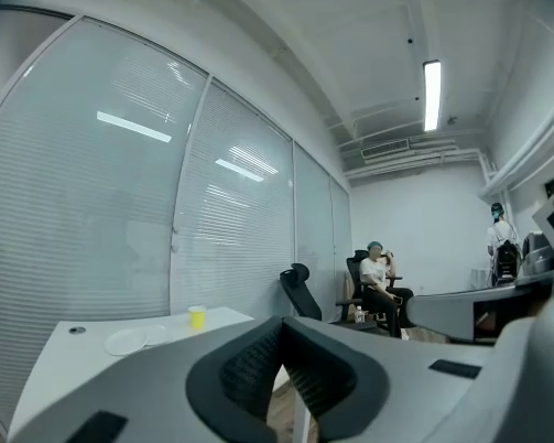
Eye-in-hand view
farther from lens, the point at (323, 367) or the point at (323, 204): the point at (323, 204)
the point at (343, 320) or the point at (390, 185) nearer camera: the point at (343, 320)
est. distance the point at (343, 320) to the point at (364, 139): 3.20 m
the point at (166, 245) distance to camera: 0.70 m
